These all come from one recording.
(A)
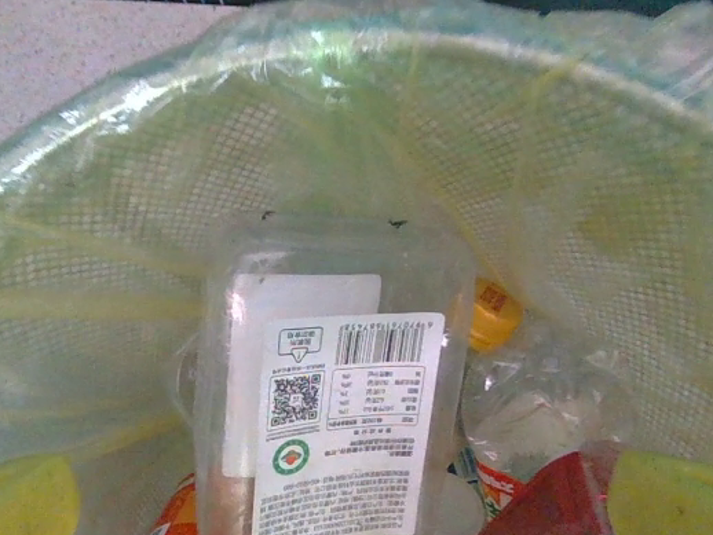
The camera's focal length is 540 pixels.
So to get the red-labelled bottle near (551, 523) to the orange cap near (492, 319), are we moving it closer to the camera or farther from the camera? Farther.
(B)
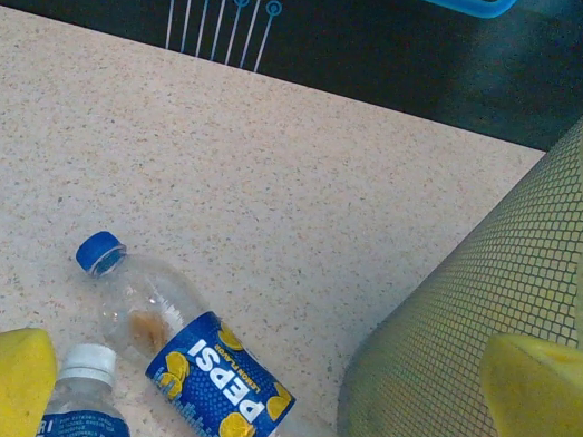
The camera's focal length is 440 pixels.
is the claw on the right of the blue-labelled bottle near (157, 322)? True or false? True.
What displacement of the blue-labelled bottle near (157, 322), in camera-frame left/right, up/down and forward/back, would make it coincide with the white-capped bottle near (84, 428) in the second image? 2.6 cm left, 4.0 cm down, 4.8 cm back.
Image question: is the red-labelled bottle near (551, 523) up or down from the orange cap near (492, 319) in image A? Down.
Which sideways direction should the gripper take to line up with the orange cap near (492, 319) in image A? Right.
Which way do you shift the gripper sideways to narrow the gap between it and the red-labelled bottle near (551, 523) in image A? Right.
